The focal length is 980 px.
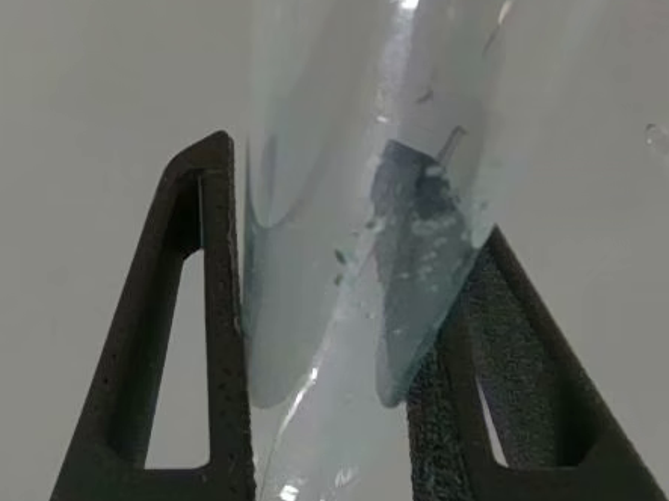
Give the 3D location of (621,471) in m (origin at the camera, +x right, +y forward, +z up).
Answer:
(0.023, 0.084, -0.018)

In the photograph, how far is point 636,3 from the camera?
0.355m

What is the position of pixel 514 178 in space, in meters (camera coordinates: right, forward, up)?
(0.064, 0.363, 0.027)

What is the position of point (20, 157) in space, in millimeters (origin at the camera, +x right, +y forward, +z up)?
(-120, 358, 35)

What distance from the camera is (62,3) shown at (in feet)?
1.146

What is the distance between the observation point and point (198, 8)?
13.80 inches

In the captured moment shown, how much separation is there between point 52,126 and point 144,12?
0.055 metres

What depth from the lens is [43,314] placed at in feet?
1.205

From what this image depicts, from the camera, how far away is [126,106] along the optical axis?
0.356 meters

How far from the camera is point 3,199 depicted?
0.360m

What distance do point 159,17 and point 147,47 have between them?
0.012m

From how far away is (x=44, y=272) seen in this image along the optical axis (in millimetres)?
365

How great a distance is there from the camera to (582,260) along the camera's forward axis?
1.206ft

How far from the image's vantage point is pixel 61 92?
35.4cm
